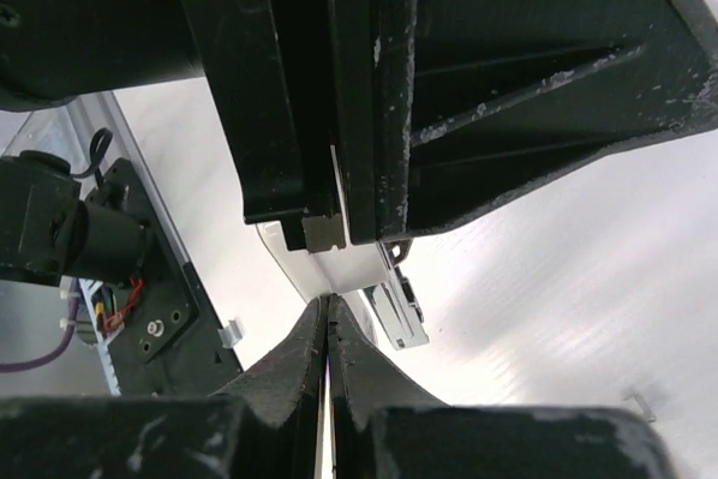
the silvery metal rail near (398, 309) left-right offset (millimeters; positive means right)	23
